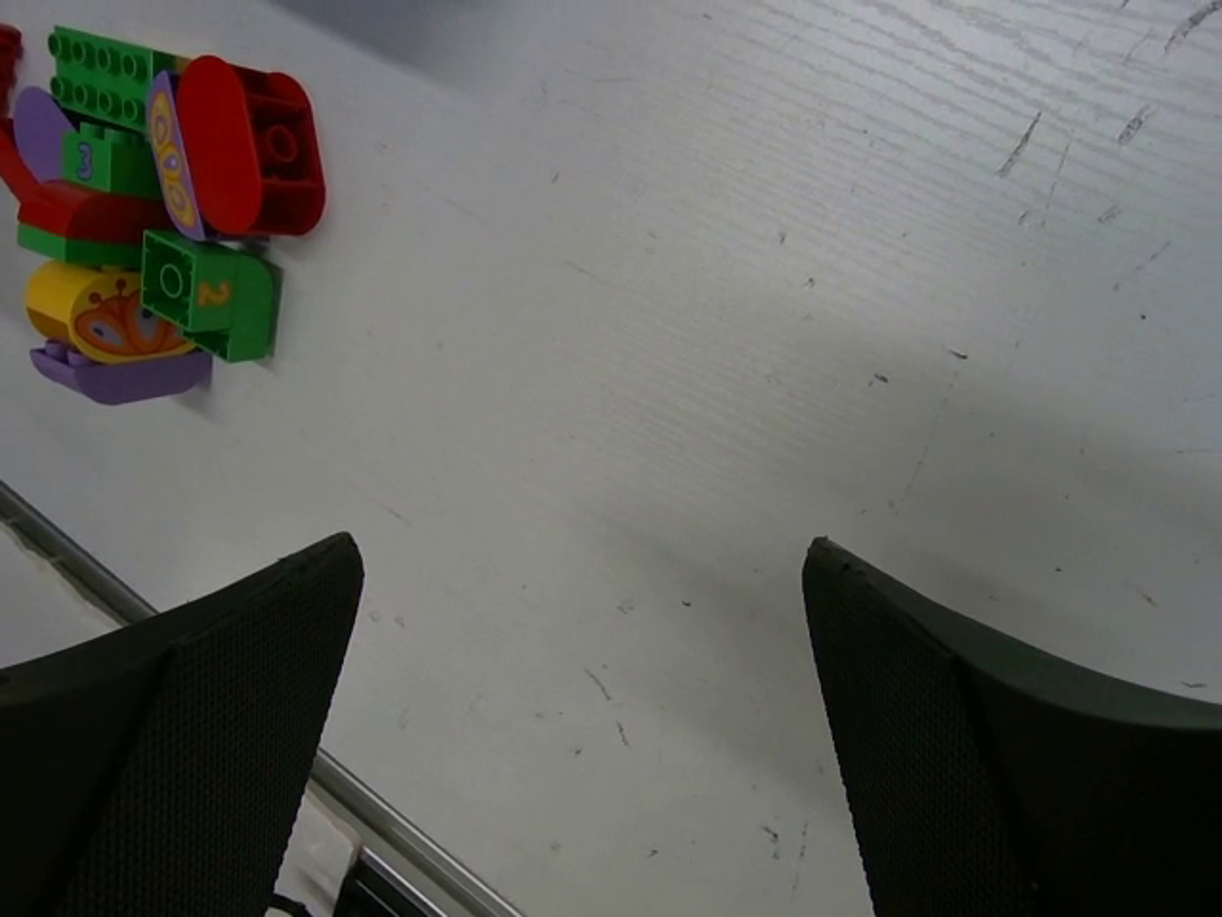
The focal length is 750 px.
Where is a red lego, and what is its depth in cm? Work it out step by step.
Position in the image: (243, 119)
Edge pixels: (187, 156), (313, 134)
Size in the image = √((313 − 187)² + (156 − 134)²) = 128 px
Real size ≈ 4.8 cm
Distance = focal length × real size ÷ size in the image = 750 × 4.8 ÷ 128 = 28.1 cm
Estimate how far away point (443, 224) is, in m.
0.280
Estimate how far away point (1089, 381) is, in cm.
19.9
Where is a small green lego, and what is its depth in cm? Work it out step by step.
Position in the image: (104, 157)
Edge pixels: (61, 151), (155, 168)
Size in the image = √((155 − 61)² + (168 − 151)²) = 96 px
Real size ≈ 3.7 cm
Distance = focal length × real size ÷ size in the image = 750 × 3.7 ÷ 96 = 28.9 cm
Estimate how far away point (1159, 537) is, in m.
0.200
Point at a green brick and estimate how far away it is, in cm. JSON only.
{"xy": [218, 291], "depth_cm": 30.0}
